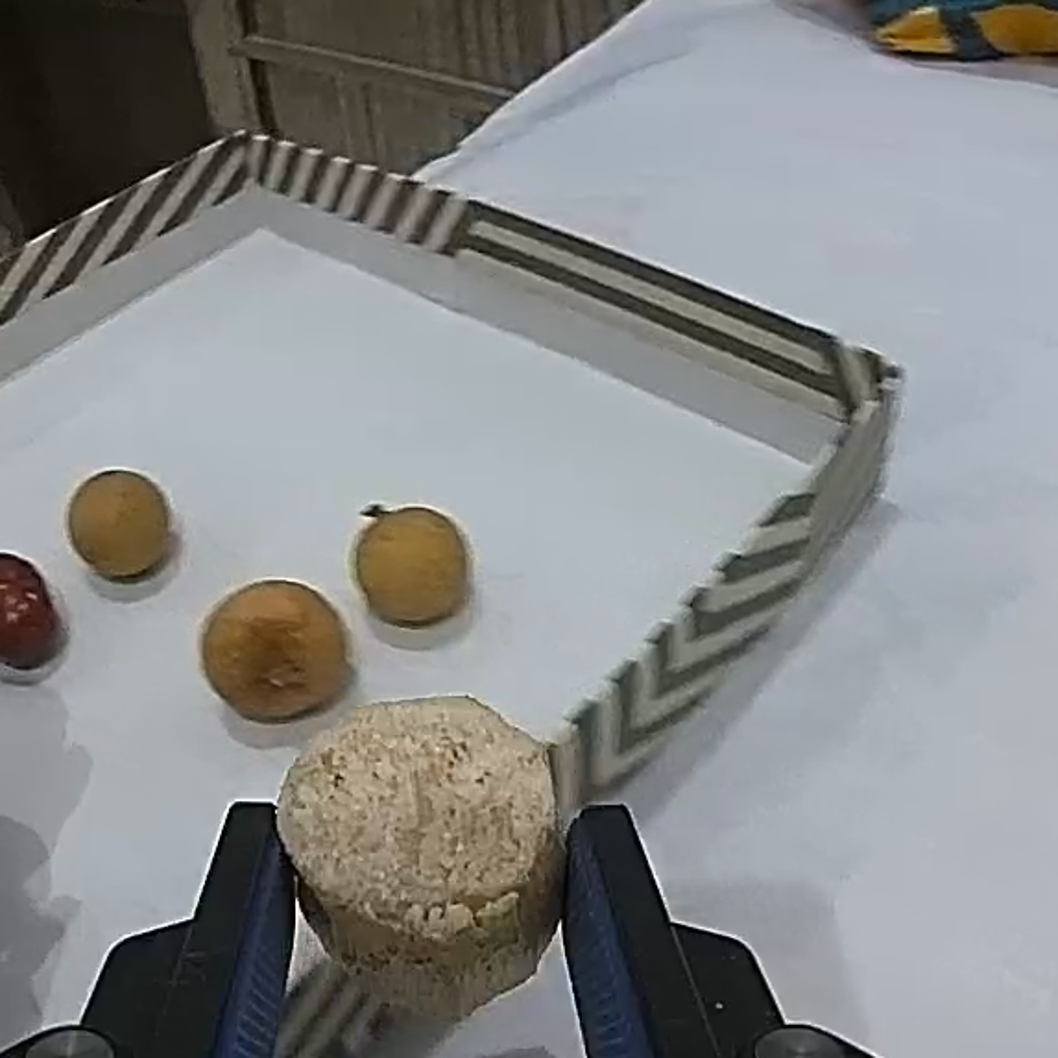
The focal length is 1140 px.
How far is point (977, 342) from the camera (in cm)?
28.6
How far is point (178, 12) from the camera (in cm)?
132.8
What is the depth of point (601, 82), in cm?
43.8
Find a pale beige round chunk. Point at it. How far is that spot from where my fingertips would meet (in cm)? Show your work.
Where the fingertips would meet: pixel (414, 866), depth ~ 12.9 cm
Pale beige round chunk: pixel (421, 822), depth ~ 11.3 cm
Ahead = object depth - fingertip depth = 11.3 - 12.9 = -1.6 cm
Right of the fingertips ~ 0.1 cm
Down from the fingertips ~ -0.9 cm
Straight-line distance = sqrt(ahead**2 + right**2 + down**2) = sqrt((-1.6)**2 + 0.1**2 + (-0.9)**2) = 1.8 cm
